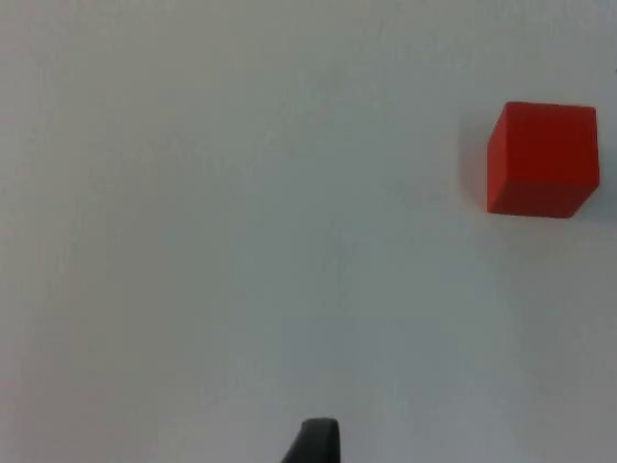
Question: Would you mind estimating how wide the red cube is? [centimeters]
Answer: 6.4

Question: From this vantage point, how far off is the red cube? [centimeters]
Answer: 35.4

